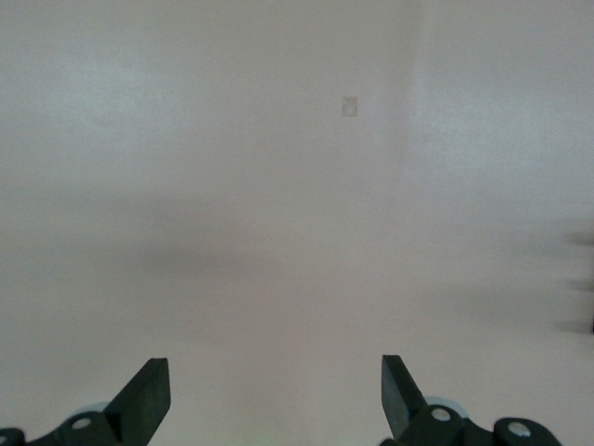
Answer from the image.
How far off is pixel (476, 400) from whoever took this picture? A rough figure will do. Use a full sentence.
Pixel (476, 400) has a depth from the camera of 0.63 m.

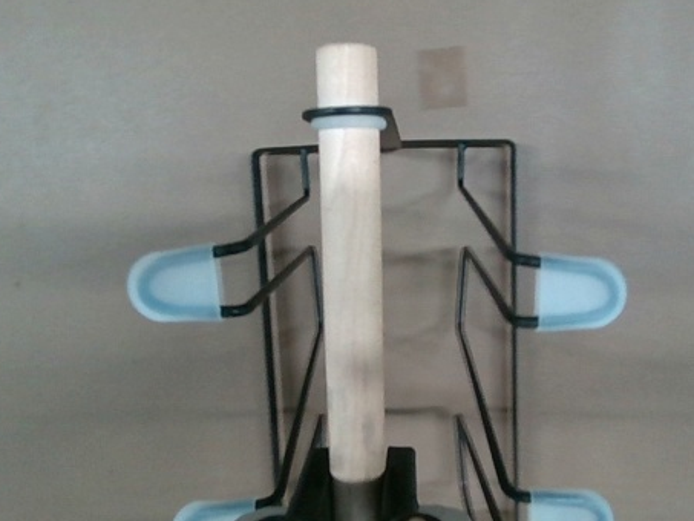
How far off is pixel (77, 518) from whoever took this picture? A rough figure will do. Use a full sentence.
Pixel (77, 518) has a depth from the camera of 0.35 m.

